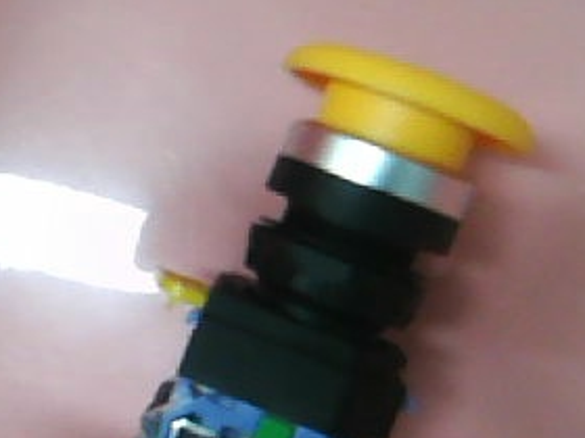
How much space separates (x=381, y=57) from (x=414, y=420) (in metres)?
0.067

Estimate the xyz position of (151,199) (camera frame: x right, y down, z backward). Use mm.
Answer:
(-25, -4, -181)

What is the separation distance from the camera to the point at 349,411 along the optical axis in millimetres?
157

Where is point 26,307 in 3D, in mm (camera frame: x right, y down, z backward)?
(-47, 16, -178)

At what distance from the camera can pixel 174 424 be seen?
0.155 metres

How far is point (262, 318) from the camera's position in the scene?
0.156 meters

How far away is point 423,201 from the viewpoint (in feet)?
0.516

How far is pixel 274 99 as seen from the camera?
0.184 m

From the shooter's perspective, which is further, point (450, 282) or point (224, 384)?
point (450, 282)

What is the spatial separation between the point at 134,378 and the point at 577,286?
0.079m

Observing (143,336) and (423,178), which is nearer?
(423,178)

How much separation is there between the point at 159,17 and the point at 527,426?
0.097 m

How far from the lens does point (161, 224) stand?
0.182 m

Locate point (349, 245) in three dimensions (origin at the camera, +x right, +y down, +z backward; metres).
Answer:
(0.009, 0.004, -0.160)

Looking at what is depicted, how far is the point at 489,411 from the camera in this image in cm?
18.5

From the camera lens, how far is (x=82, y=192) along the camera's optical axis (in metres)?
0.180

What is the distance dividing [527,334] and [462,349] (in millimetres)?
11

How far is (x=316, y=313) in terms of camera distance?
0.159 meters

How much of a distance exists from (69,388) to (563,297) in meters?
0.088

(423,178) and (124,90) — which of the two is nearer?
(423,178)

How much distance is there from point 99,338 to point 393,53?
0.072 meters
